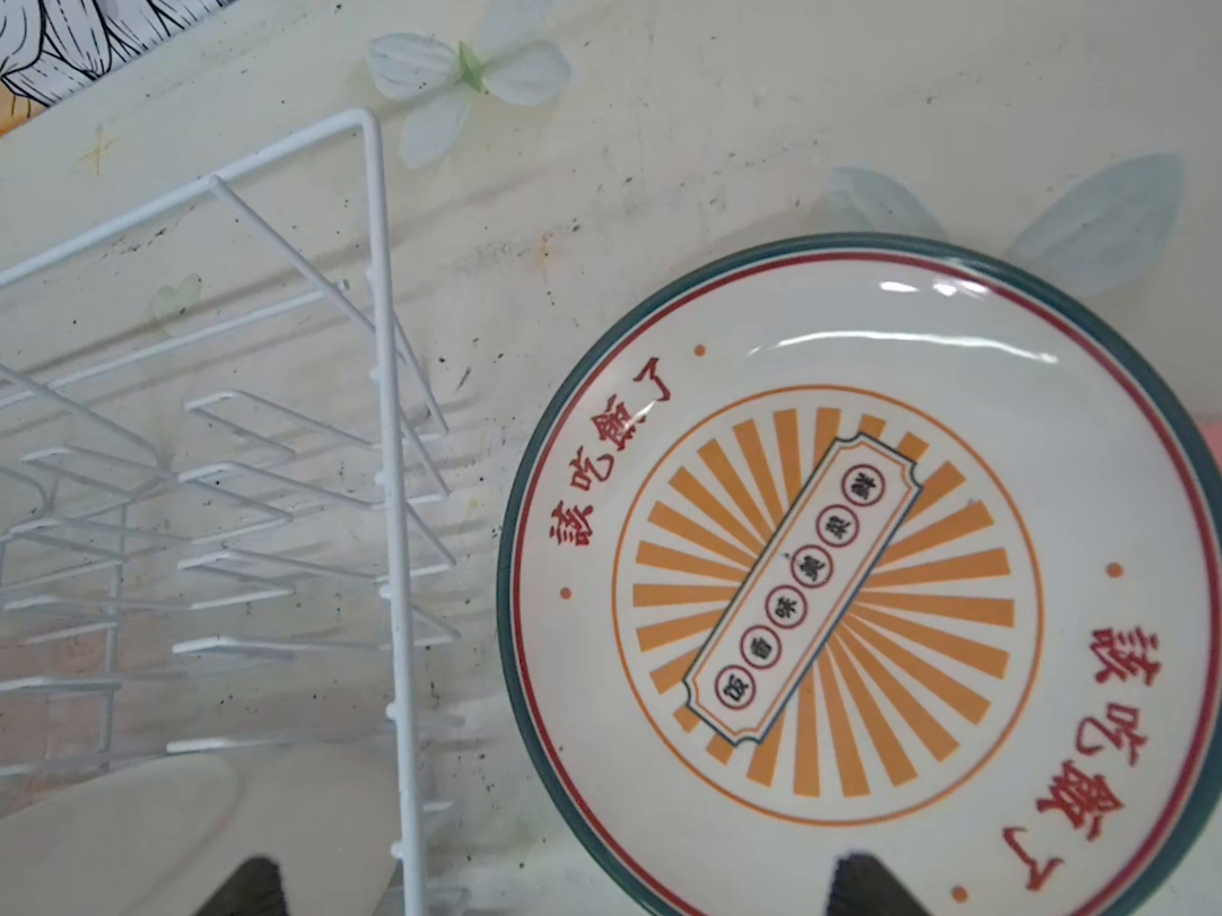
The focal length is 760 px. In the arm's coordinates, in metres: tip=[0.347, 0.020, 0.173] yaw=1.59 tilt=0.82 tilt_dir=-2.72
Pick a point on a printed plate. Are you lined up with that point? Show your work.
Printed plate: pixel (875, 574)
Going straight down, the gripper lands at: (743, 778)
Offset right in the image ≈ 0.042 m
Offset up in the image ≈ 0.053 m
Image right, in the arm's axes = (cos(yaw), sin(yaw)) = (cos(1.59), sin(1.59)) = (-0.019, 1.000)
Image up, in the arm's axes = (-sin(yaw), cos(yaw)) = (-1.000, -0.019)
Move = offset right × image right + offset up × image up = 0.042 × (-0.019, 1.000) + 0.053 × (-1.000, -0.019) = (-0.054, 0.041) m
Target = tip + move = (0.347, 0.020) + (-0.054, 0.041) = (0.293, 0.061) m
Distance to move = √((-0.054)² + 0.041²) = 0.068 m
Lined up (within 0.02 m)? 0.068 ≥ 0.02, so no
